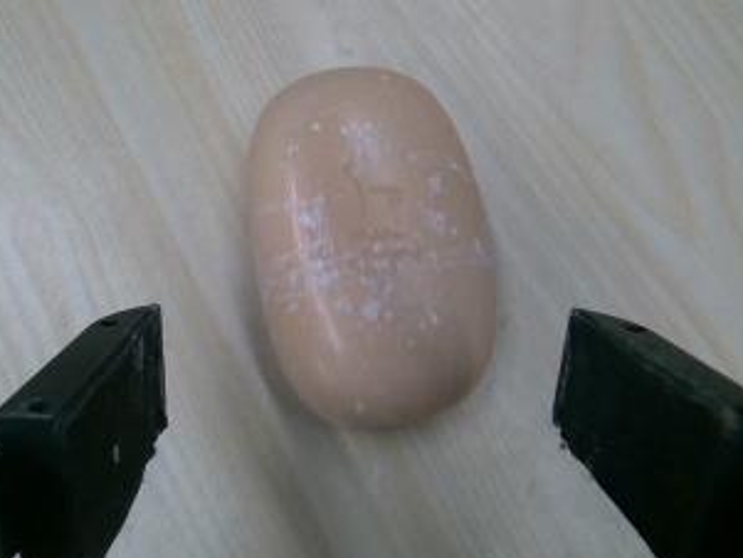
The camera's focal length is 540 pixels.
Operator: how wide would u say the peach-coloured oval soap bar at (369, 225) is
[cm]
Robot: about 5.4cm
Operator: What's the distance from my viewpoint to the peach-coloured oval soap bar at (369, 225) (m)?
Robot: about 0.121m
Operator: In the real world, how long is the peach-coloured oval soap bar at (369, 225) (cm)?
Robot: about 8.8cm
